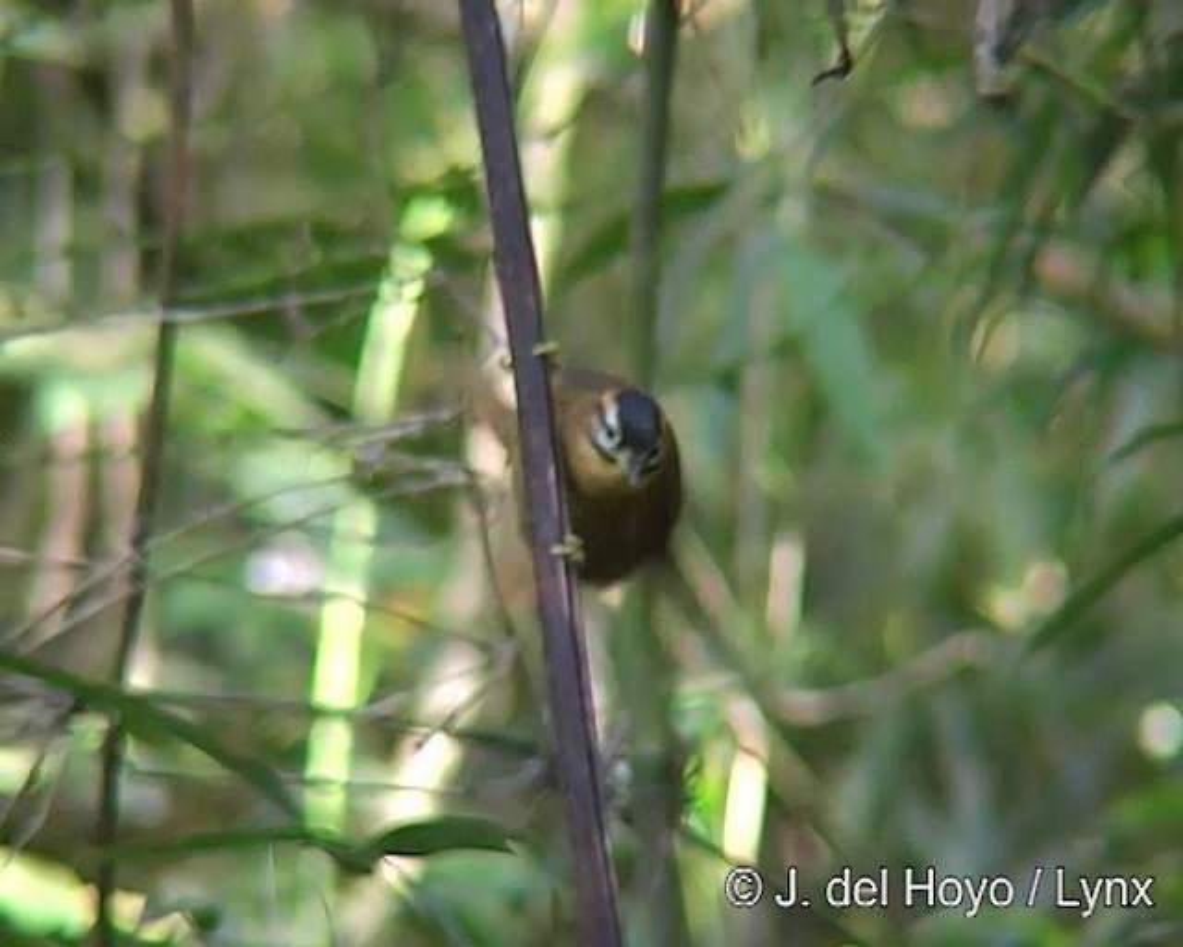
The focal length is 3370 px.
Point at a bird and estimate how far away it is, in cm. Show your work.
Position in the image: (609, 472)
Edge pixels: (575, 368), (638, 568)
Apparent size = √((638 - 575)² + (568 - 368)²) = 210 px
True size ≈ 7.8 cm
Depth = focal length × true size / apparent size = 3370 × 7.8 / 210 = 125.2 cm
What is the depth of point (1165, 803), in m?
1.30
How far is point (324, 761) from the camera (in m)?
1.43
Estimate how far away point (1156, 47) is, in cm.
122.8
